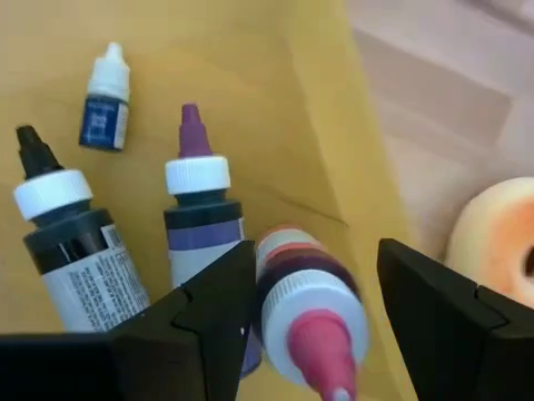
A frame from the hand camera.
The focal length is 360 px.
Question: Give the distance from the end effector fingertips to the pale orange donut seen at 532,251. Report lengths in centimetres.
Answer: 14.1

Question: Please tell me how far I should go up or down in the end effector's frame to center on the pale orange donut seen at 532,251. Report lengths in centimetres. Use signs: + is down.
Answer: 3.5

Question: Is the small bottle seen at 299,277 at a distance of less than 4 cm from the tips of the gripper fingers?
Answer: Yep

